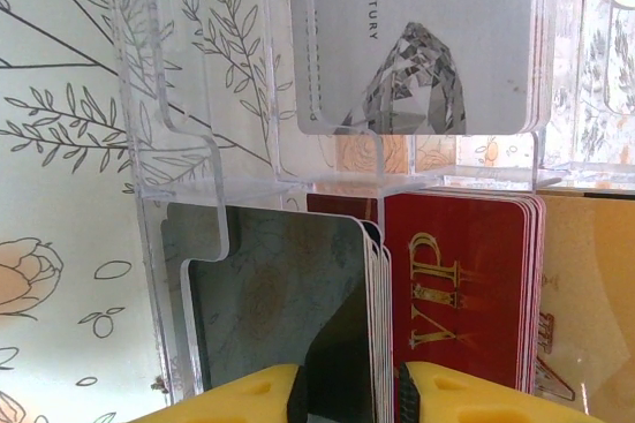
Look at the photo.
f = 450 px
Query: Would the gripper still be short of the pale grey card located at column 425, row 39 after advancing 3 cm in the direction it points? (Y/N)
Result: N
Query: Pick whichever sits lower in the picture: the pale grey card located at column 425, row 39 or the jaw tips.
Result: the jaw tips
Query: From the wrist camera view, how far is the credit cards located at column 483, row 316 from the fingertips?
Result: 3.0 cm
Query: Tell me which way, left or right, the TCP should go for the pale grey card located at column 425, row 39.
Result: right
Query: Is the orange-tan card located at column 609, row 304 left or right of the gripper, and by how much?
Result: right by 5.2 cm
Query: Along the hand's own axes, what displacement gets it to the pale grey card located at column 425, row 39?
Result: right by 1.3 cm / up by 6.5 cm / forward by 2.0 cm
